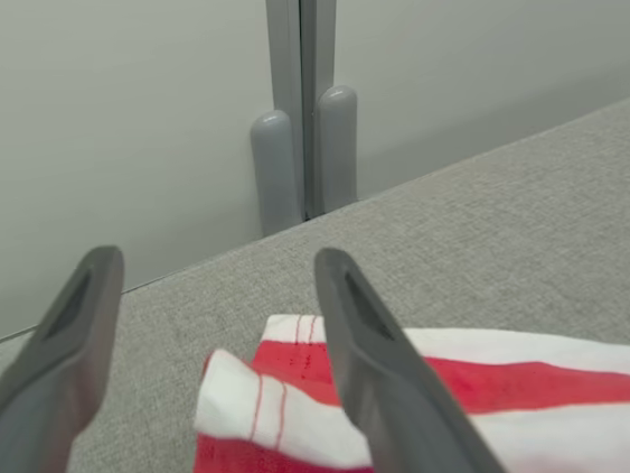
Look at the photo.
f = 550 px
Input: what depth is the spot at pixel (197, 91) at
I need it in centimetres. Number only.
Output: 43.3
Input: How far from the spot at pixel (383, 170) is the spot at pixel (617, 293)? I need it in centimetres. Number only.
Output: 40.7
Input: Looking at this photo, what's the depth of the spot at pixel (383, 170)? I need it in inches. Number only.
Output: 23.6
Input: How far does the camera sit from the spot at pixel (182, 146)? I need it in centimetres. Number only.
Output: 46.0
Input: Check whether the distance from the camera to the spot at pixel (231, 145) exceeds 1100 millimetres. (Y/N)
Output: N
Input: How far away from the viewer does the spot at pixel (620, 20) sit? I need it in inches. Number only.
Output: 23.7
